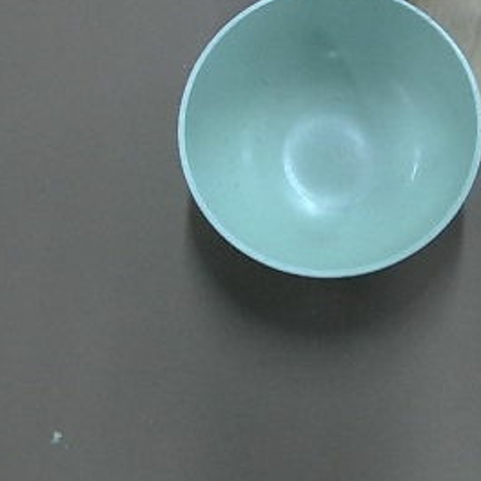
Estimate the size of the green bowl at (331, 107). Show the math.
Real span ≈ 13.4 cm
Opposite edges: (224, 237), (436, 25)
Apparent span = √((436 - 224)² + (237 - 25)²) = 300 px
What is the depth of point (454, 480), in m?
0.385
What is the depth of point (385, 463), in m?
0.389
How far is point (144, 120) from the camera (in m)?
0.435
